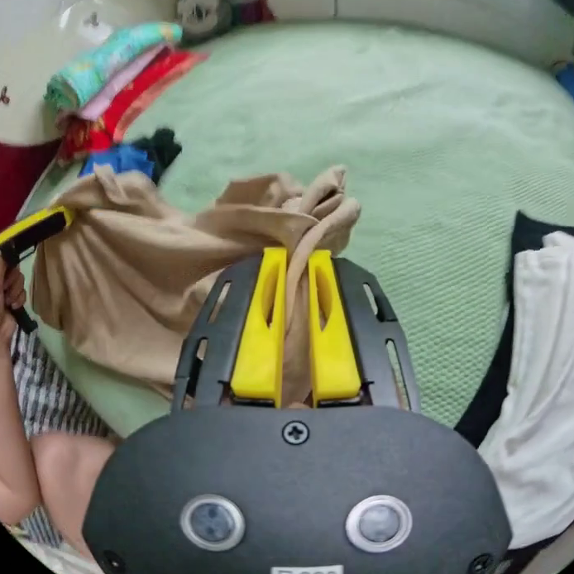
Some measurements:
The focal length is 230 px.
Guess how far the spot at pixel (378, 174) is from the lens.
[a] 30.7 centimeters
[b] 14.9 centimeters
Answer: [a]
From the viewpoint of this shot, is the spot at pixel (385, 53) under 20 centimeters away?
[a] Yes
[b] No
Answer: [b]
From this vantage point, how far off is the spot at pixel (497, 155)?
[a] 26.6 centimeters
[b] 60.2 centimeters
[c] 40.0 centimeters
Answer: [a]
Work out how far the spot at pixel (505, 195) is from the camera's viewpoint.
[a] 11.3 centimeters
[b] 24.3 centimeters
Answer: [b]
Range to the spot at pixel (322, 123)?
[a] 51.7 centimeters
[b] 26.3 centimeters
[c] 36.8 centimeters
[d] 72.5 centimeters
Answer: [c]
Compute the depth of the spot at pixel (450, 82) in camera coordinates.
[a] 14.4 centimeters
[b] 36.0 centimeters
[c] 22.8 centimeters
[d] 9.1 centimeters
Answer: [b]
